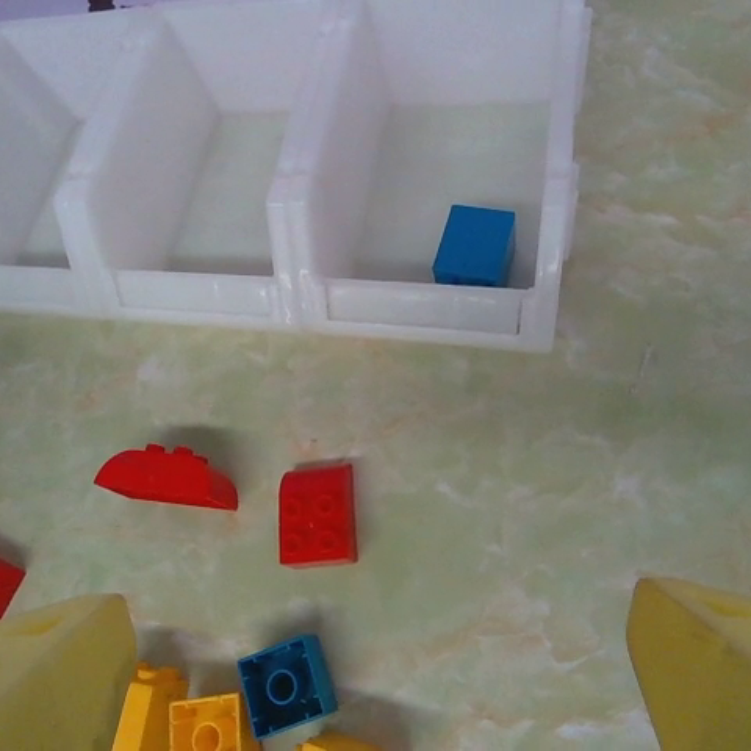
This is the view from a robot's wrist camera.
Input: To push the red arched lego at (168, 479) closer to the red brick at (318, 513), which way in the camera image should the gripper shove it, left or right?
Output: right
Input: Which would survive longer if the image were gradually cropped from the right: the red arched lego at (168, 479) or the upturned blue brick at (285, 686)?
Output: the red arched lego
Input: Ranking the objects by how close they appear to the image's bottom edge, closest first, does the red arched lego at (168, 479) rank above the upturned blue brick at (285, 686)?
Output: no
